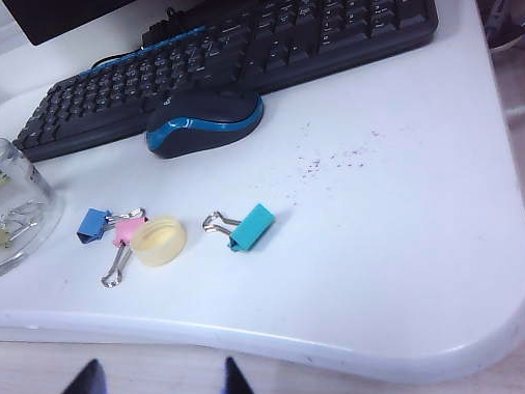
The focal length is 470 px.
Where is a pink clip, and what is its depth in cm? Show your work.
Pixel: (127, 226)
Edges: (113, 244), (133, 218)
Apparent span = √((133 − 113)² + (244 − 218)²) = 33 px
True span ≈ 2.2 cm
Depth = focal length × true span / apparent span = 470 × 2.2 / 33 = 31.3 cm
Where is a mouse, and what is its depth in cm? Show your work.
Pixel: (196, 119)
Edges: (147, 131), (263, 104)
Apparent span = √((263 − 147)² + (131 − 104)²) = 119 px
True span ≈ 9.2 cm
Depth = focal length × true span / apparent span = 470 × 9.2 / 119 = 36.3 cm
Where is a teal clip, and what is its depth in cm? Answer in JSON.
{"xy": [251, 228], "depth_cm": 24.9}
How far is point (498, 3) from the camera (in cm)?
34.9
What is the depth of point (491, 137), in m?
0.24
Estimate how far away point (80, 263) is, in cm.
32.0
